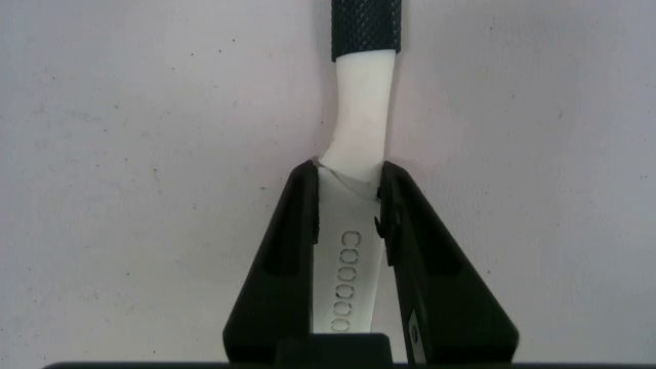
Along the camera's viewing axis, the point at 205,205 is 130 millimeters out.
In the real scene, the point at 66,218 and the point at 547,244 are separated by 191 millimeters, point to point.
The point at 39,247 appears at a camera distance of 135 millimeters.
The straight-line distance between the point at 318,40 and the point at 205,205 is 74 millimeters.
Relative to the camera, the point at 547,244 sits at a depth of 133 millimeters.
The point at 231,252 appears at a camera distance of 135 millimeters.
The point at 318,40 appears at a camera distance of 113 millimeters.
